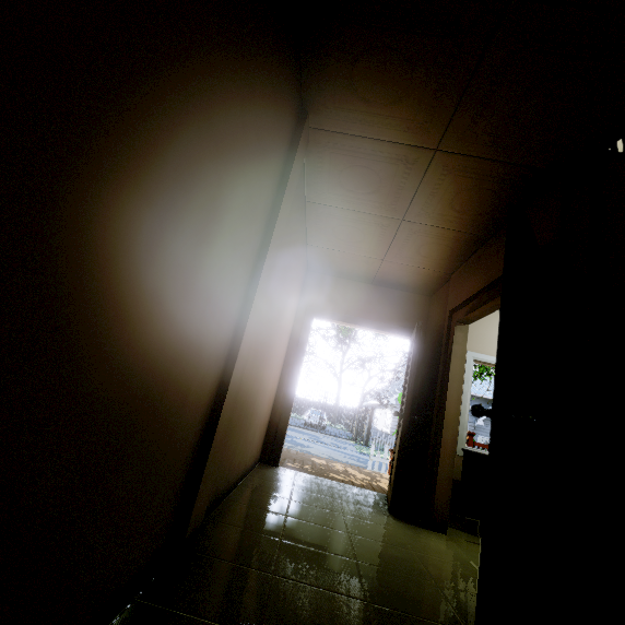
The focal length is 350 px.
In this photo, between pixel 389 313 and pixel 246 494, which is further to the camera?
pixel 389 313

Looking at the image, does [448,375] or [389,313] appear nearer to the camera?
[448,375]

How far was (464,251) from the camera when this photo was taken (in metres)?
3.82

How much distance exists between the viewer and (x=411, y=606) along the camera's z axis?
1.89m

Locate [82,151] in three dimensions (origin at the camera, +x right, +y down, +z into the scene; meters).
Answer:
(-0.43, -0.30, 0.64)

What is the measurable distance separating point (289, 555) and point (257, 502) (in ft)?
3.07

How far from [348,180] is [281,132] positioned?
1.17m

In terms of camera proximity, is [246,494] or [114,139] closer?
[114,139]

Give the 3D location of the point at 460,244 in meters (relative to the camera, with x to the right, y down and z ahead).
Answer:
(1.55, -0.72, 3.68)

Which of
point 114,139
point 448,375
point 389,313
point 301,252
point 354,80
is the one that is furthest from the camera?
point 389,313

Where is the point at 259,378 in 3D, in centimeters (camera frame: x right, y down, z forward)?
(-48, 60, 321)

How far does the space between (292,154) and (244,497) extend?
277 cm

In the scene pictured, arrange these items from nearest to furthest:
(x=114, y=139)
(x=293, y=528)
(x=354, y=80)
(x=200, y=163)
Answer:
1. (x=114, y=139)
2. (x=200, y=163)
3. (x=354, y=80)
4. (x=293, y=528)

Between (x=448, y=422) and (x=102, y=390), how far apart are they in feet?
11.7

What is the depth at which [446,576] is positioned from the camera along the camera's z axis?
2.43m

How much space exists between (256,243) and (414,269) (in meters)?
2.98

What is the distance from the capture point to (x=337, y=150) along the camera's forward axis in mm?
2741

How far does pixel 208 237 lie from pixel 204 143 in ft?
1.10

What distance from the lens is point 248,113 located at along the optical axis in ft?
4.71

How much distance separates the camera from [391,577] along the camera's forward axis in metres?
2.19

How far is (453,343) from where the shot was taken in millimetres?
3927

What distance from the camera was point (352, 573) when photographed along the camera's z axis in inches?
83.1

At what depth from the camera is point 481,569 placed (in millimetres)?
1486
